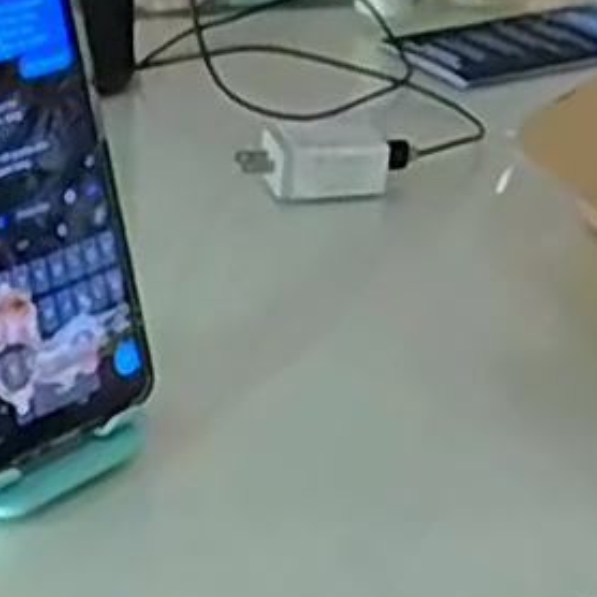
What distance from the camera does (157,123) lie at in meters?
0.76

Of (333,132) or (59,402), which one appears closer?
(59,402)

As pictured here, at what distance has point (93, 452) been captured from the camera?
434 millimetres

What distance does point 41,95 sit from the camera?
0.40m

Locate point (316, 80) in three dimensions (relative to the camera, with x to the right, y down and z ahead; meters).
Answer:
(0.010, -0.128, 0.773)

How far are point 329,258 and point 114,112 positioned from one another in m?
0.20

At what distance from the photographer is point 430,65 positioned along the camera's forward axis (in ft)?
2.67

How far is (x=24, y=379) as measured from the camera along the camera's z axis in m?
0.41

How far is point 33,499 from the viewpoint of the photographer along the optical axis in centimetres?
41.5

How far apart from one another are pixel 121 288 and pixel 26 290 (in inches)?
1.45

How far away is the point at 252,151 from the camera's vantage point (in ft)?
2.13

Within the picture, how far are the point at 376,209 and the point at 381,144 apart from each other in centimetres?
3.2

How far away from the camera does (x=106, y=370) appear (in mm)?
433

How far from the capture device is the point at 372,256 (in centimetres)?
66.3

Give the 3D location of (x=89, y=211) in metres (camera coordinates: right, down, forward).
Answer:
(-0.068, -0.028, 0.420)

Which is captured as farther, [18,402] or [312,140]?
[312,140]

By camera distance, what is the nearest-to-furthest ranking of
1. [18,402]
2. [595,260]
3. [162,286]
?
[18,402], [595,260], [162,286]

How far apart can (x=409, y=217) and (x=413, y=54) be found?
0.21m

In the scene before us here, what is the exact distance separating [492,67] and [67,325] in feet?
1.52

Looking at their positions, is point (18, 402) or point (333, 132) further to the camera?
point (333, 132)

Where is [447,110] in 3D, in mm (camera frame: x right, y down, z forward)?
(85, -107, 755)

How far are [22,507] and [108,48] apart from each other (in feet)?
1.40

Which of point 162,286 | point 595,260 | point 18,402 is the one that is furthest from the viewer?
point 162,286
